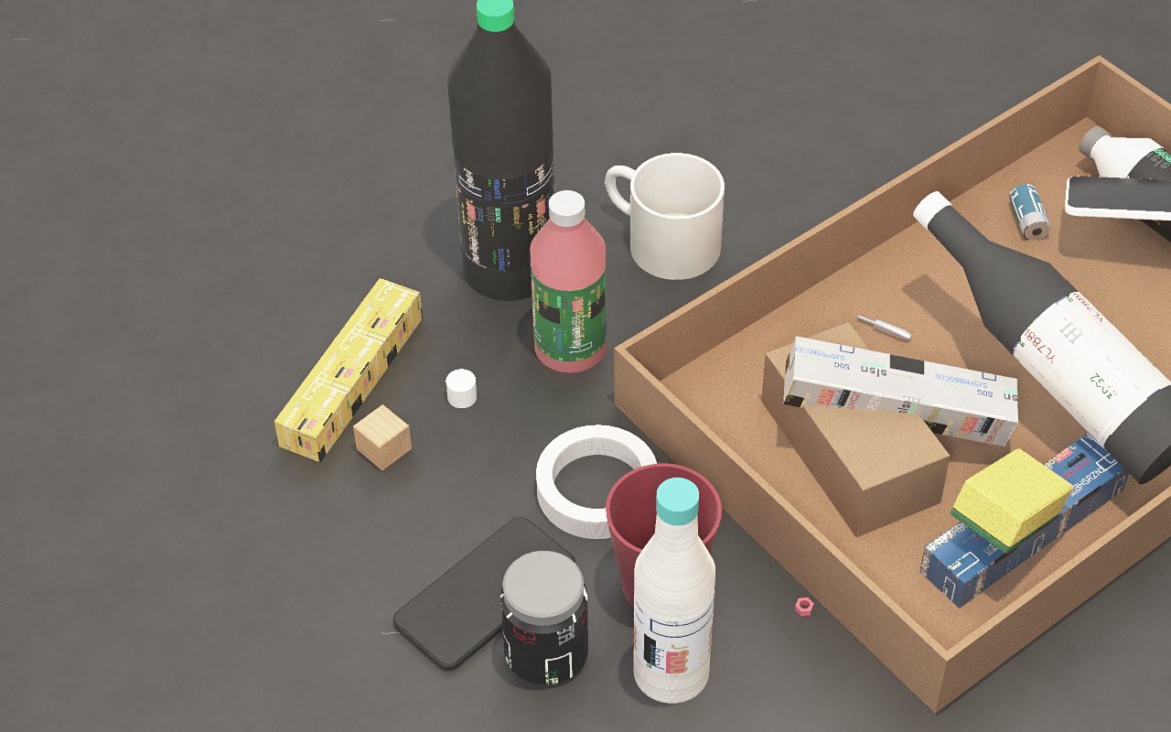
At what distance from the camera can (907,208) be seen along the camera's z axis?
1923 millimetres

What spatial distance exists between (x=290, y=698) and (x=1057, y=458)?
65.8cm

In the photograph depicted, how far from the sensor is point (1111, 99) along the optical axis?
2001 mm

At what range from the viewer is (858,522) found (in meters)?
1.70

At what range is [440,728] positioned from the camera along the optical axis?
5.264 ft

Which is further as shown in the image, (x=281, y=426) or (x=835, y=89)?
(x=835, y=89)

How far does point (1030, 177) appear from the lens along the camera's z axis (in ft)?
6.53

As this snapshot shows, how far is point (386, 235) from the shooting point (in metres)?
1.95

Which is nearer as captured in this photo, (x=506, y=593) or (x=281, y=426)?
(x=506, y=593)

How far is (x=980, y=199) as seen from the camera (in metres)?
1.97

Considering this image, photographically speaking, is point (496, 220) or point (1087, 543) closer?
point (1087, 543)

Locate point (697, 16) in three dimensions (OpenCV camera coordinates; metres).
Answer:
(0.117, -0.364, 2.154)

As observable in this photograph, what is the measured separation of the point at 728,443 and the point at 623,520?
0.17m

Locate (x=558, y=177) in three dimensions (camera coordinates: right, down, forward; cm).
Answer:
(-2.6, -18.2, 200.1)

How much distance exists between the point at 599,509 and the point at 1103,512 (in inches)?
16.62

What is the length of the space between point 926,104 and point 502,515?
0.65 meters

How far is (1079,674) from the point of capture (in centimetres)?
162.9
